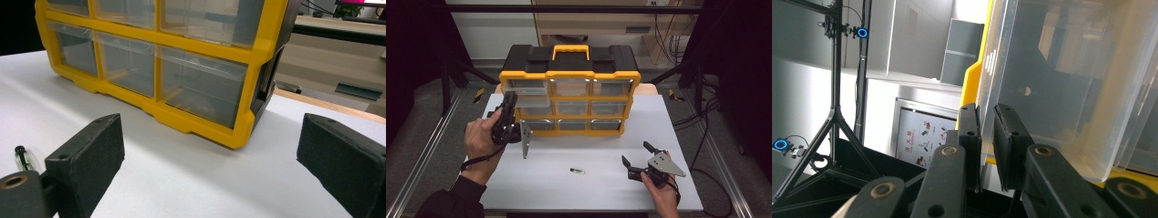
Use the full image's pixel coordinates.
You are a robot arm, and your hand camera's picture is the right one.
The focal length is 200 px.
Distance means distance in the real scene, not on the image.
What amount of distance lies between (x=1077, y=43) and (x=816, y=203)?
1484 mm

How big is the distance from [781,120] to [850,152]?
2.847 feet

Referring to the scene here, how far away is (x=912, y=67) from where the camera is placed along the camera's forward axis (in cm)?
239.7

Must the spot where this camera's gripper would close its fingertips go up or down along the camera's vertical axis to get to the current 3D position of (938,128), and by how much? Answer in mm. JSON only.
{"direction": "down", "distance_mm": 132}

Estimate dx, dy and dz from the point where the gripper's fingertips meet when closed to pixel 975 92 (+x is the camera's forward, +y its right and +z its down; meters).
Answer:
(0.038, -0.002, -0.020)

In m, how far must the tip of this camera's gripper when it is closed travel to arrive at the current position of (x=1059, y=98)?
0.073

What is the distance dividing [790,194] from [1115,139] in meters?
1.576

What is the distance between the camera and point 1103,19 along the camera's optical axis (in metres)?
0.131

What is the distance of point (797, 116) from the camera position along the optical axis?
63.80 inches

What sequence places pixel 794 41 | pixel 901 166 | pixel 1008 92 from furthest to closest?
pixel 794 41 > pixel 901 166 > pixel 1008 92

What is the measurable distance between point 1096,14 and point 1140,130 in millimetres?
79

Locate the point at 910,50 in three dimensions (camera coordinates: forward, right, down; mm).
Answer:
(2351, -650, -702)

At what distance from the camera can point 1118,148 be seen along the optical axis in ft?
0.387

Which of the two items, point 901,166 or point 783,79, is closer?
point 901,166

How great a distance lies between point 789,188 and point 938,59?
2.226 m

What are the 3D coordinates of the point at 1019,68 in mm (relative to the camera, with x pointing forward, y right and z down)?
(145, 40, -30)

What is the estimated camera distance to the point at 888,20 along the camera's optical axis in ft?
6.459

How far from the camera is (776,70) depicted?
5.352 feet

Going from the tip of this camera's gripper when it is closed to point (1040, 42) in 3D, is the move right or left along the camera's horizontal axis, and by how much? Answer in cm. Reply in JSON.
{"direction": "right", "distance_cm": 4.4}

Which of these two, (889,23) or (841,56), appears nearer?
(841,56)

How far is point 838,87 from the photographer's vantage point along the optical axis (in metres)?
1.254

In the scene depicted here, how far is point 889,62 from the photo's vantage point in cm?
202.5

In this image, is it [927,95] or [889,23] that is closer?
[927,95]

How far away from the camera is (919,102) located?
1.443 metres

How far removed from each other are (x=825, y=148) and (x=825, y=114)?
333 mm

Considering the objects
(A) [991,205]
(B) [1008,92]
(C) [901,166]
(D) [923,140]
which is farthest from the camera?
(D) [923,140]

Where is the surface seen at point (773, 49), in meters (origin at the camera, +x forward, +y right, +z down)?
(1.662, -1.622, -0.505)
